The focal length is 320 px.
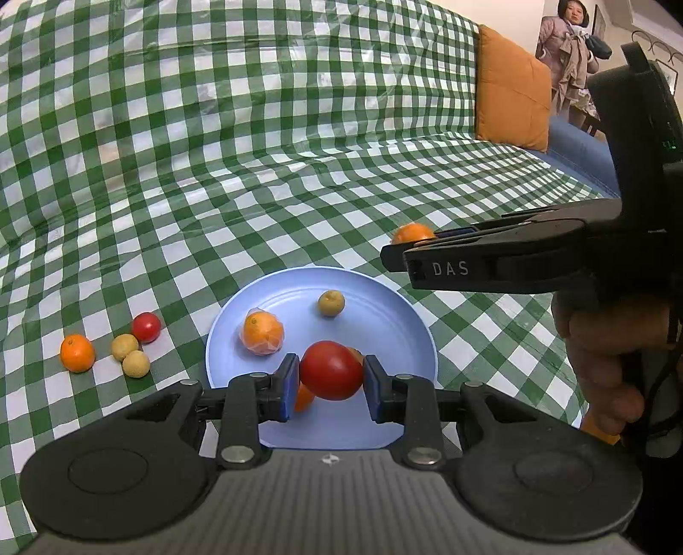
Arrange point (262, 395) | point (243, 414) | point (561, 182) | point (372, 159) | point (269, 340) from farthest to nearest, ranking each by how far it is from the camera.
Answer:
point (561, 182), point (372, 159), point (269, 340), point (262, 395), point (243, 414)

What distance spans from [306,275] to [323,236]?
0.10 metres

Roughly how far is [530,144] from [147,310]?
1.35m

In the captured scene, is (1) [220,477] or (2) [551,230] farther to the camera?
(2) [551,230]

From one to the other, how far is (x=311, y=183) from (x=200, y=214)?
7.54 inches

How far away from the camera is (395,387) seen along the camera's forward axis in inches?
4.07

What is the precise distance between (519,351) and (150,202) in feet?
1.81

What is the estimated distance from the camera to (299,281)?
0.33 metres

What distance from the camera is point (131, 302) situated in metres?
0.30

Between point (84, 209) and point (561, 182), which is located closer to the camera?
point (84, 209)

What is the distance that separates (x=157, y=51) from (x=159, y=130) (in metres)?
0.14

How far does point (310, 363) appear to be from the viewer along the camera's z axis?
14.4 centimetres

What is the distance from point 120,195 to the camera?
43.5cm

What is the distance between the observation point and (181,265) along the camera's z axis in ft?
1.15

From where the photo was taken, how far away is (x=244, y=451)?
0.197ft

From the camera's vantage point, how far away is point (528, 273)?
0.10 m

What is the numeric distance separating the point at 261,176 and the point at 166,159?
174 mm

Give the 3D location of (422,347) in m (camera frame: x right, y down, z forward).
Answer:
(0.084, 0.058, 0.284)

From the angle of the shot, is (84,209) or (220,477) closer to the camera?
(220,477)

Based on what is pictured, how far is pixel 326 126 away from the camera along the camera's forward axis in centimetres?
62.2

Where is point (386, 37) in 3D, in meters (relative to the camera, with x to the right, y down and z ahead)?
(0.130, -0.594, 0.586)

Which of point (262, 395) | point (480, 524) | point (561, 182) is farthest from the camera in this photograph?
point (561, 182)

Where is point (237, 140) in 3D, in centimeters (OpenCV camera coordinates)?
(-17.7, -26.9, 53.2)
